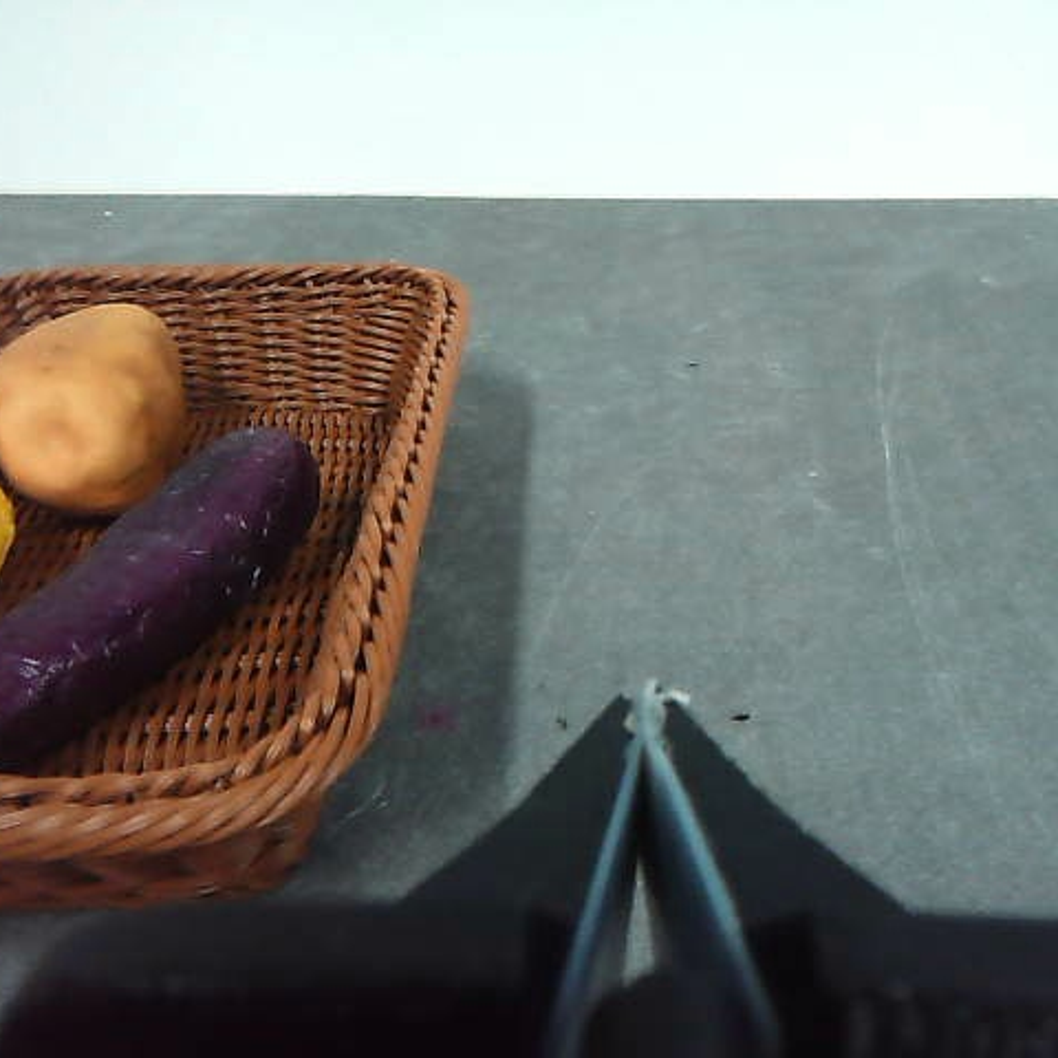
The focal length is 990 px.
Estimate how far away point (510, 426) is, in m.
0.438
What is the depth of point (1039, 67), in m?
0.672
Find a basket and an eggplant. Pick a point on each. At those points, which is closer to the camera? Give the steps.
Basket: pixel (192, 792), depth ≈ 18.7 cm
Eggplant: pixel (168, 571), depth ≈ 26.9 cm
Compare the depths: 18.7 < 26.9
Closer: basket
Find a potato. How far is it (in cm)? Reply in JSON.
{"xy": [87, 397], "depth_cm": 31.5}
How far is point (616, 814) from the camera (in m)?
0.095
